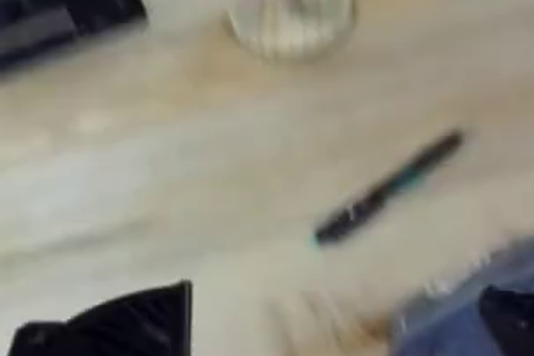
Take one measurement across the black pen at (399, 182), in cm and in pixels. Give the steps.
Real span ≈ 13.1 cm
Endpoints: (317, 242), (463, 137)
Apparent span = √((463 − 317)² + (242 − 137)²) = 180 px
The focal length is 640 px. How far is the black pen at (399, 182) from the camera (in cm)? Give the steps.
Distance = focal length × real span ÷ apparent span = 640 × 13.1 ÷ 180 = 46.6 cm
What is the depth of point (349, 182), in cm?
46.0
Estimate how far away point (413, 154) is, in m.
0.462
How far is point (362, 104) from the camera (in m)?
0.488
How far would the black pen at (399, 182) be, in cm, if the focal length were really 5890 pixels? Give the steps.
Distance = focal length × real span ÷ apparent span = 5890 × 13.1 ÷ 180 = 428.7 cm
